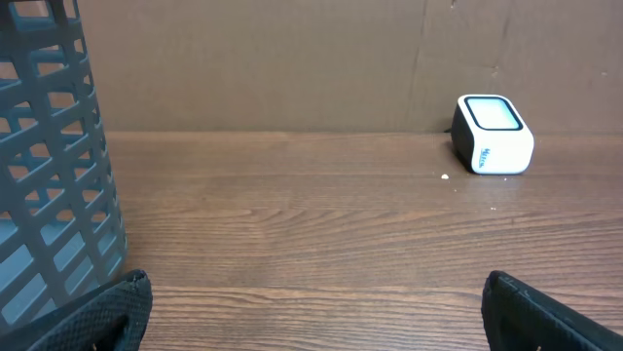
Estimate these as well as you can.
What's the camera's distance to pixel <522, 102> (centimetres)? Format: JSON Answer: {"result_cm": 59.5}
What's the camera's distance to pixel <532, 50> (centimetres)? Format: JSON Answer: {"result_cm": 55.0}
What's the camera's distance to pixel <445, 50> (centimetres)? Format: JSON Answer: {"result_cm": 55.3}
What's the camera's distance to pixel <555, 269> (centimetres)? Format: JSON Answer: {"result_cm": 32.4}
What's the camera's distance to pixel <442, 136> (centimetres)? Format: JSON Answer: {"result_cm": 60.7}
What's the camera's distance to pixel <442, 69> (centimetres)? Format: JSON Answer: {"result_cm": 56.8}
